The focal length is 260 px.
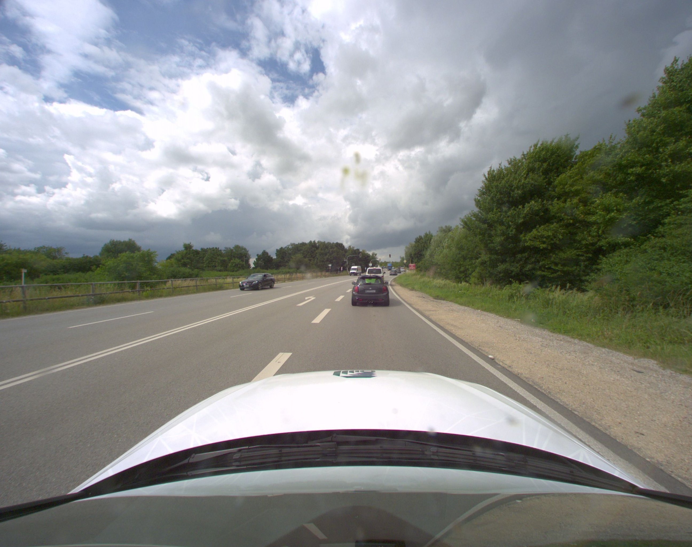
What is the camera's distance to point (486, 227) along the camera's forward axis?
16.8 meters

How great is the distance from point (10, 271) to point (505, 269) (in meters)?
56.8

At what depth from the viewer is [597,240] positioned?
1301 centimetres

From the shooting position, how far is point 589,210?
546 inches

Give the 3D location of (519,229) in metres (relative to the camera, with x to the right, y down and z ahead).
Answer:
(10.50, -2.58, 16.08)

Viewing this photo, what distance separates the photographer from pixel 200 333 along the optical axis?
6.72 meters

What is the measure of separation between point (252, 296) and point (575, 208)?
748 inches

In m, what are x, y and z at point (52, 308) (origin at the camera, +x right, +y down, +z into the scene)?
(-13.34, 1.59, 11.56)

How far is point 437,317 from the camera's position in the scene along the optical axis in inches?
360

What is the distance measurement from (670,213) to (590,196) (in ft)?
10.0

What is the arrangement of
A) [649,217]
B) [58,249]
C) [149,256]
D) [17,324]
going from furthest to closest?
[58,249] → [149,256] → [649,217] → [17,324]

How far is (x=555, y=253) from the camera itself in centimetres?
1517

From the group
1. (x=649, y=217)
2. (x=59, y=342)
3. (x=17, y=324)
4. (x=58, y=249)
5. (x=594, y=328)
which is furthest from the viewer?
(x=58, y=249)

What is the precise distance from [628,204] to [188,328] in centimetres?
1825

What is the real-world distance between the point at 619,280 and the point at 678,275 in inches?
47.1

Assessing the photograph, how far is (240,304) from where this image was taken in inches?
505

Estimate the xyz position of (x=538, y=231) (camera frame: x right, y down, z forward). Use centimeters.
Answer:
(1064, -224, 1469)

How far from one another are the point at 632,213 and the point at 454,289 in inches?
373

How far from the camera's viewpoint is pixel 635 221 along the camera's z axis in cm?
1159

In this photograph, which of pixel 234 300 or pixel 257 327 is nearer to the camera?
pixel 257 327

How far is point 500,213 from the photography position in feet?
54.1

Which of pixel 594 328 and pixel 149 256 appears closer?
pixel 594 328
